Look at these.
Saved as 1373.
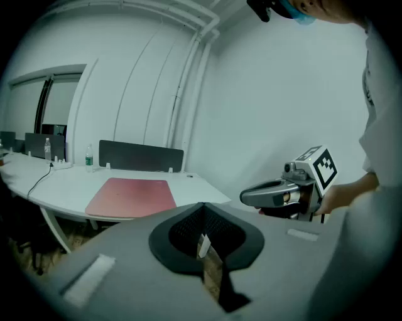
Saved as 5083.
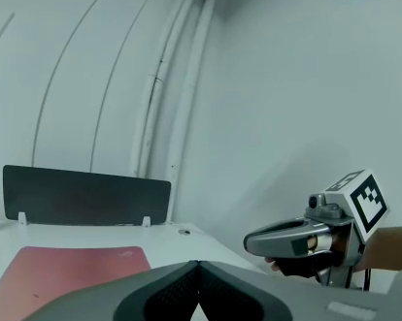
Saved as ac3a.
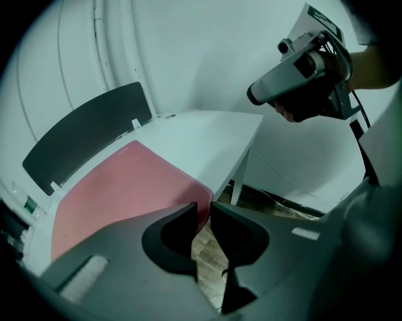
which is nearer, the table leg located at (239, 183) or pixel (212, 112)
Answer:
Pixel (212, 112)
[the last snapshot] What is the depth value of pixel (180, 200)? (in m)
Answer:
0.132 metres
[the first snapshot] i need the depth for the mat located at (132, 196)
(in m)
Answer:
0.435 metres
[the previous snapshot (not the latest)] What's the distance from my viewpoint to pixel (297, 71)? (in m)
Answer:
0.588 metres
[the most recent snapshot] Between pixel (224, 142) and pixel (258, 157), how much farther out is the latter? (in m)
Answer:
0.291 metres
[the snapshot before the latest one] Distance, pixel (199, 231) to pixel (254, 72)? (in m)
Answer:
0.959 metres
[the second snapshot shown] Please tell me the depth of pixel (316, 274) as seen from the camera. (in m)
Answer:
0.132 metres
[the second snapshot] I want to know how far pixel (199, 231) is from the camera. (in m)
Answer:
0.756 metres
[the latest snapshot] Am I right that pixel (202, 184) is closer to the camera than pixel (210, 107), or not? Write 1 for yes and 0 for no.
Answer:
1
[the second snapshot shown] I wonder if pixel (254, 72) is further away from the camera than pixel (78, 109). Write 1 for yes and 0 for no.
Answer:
1
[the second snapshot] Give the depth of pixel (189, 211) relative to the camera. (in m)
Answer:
0.899 metres
